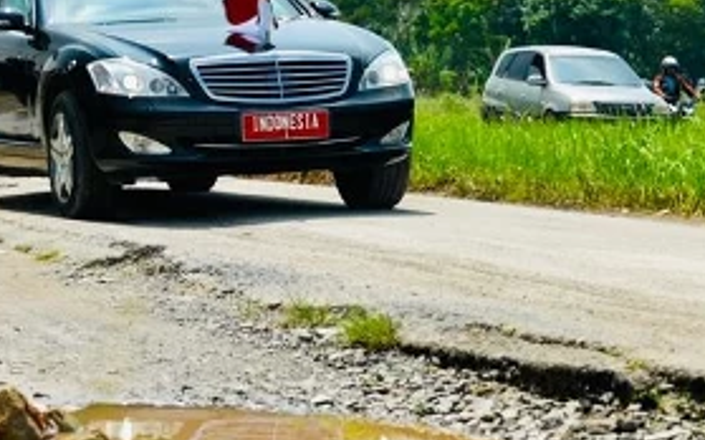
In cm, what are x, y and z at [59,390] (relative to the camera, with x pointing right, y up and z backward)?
(-95, -55, -704)

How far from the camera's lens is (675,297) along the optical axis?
28.5 ft

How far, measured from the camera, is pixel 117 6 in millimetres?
13550

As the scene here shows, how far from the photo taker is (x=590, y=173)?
17.2 meters

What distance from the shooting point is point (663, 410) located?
21.3 feet

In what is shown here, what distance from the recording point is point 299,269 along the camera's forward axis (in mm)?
9660

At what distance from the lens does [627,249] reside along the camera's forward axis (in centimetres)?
1089

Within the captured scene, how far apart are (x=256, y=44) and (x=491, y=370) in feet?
19.2

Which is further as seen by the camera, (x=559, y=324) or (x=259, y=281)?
(x=259, y=281)

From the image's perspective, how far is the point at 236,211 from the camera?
13.6m

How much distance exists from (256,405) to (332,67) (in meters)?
6.17

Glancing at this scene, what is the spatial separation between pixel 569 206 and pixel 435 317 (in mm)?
8285

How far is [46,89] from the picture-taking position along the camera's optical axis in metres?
13.2

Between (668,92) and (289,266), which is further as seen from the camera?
(668,92)

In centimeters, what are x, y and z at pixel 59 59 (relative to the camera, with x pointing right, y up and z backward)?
(-175, 96, -1297)

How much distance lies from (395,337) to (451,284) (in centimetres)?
130

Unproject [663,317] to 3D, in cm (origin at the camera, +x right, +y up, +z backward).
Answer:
(114, -36, -800)

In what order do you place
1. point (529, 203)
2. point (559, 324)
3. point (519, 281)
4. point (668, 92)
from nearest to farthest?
1. point (559, 324)
2. point (519, 281)
3. point (529, 203)
4. point (668, 92)

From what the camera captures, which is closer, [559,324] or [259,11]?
[559,324]

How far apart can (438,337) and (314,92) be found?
17.0 feet

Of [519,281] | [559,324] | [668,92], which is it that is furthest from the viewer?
[668,92]

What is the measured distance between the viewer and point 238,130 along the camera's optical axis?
12474 mm

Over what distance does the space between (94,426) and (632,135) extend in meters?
12.6
